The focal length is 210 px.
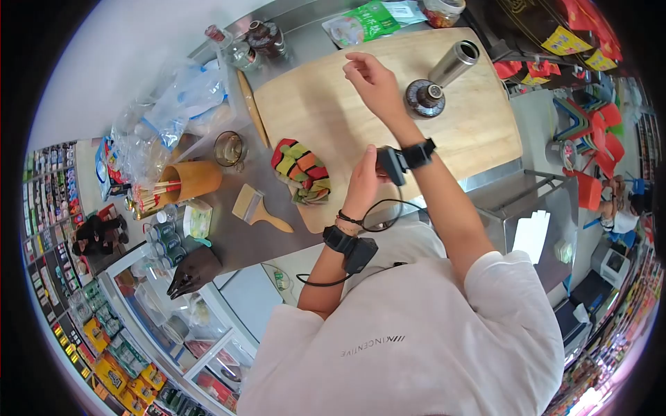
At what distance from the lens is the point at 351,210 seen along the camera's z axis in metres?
0.35

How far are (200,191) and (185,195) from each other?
0.08m

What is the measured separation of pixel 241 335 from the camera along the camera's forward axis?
1005mm

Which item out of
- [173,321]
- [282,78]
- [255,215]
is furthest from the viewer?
[173,321]

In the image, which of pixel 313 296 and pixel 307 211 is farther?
pixel 307 211

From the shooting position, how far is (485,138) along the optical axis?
557 millimetres

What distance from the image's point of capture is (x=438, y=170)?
30.7 centimetres

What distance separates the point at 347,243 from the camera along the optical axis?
0.37 metres

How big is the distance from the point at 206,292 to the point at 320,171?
3.203 ft

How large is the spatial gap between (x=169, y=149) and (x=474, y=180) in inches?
37.37

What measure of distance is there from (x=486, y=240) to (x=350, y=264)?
0.781 feet

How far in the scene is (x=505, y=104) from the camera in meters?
0.53

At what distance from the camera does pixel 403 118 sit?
0.30m

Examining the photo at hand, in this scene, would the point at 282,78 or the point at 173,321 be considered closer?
the point at 282,78

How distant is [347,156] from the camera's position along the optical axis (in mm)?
575

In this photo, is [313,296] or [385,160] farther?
[313,296]

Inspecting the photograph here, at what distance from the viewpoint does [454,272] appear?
1.040ft

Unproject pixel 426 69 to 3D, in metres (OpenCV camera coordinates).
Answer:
(0.241, -0.440, 0.500)

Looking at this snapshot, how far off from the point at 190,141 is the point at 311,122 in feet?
1.59

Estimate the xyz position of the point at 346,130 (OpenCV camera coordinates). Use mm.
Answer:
(-2, -236, 562)

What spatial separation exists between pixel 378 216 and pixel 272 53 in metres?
0.62

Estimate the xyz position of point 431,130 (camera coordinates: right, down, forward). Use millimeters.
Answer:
(245, -246, 548)

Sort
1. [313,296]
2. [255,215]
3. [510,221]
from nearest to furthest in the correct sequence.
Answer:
[313,296], [255,215], [510,221]
